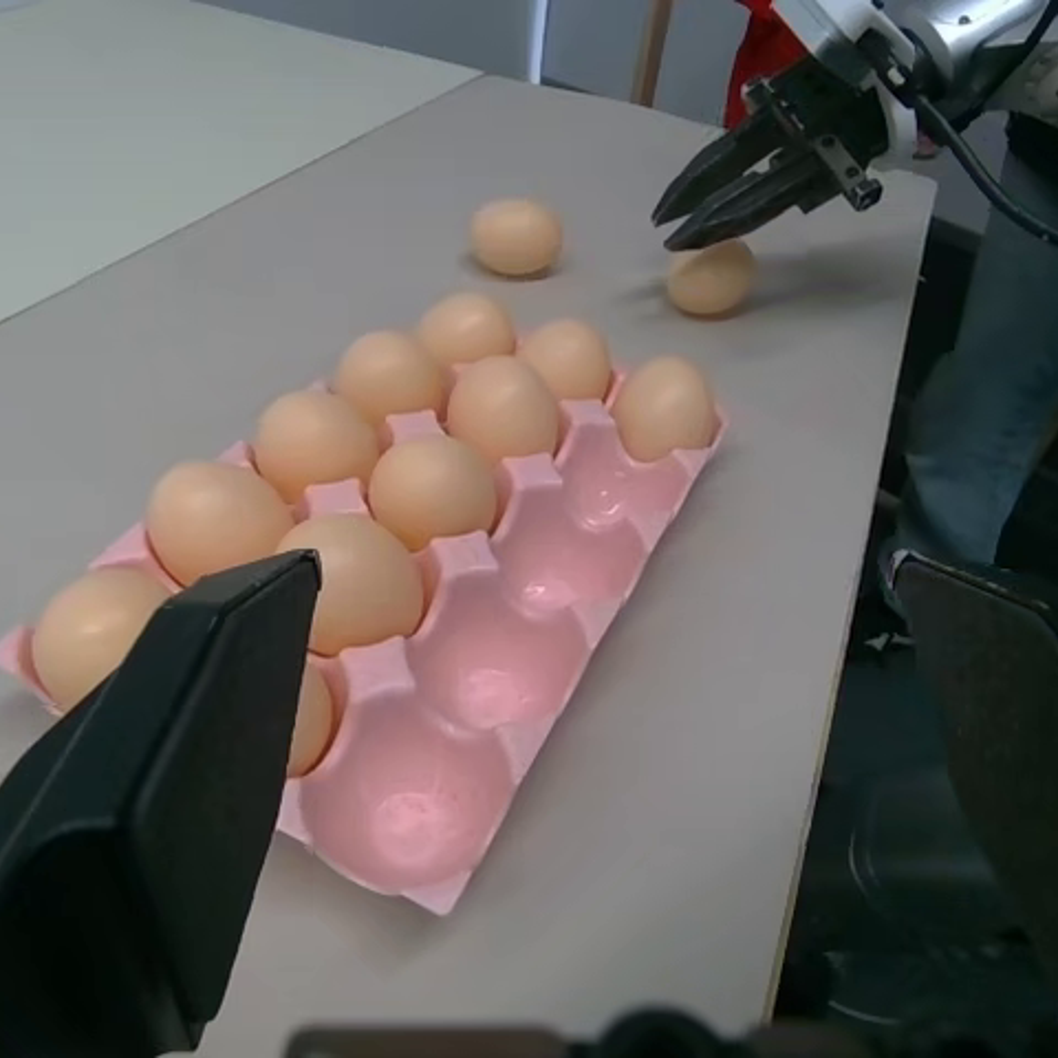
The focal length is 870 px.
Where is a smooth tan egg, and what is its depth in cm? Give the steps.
Position in the image: (371, 596)
Endpoints: (334, 515), (375, 641)
Span in pixels = sqrt((375 - 334)**2 + (641 - 515)**2) = 133 px
Physical span ~ 3.6 cm
Depth = focal length * physical span / span in pixels = 870 * 3.6 / 133 = 23.5 cm
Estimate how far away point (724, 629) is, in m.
0.27
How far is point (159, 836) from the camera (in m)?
0.06
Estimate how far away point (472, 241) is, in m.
0.45
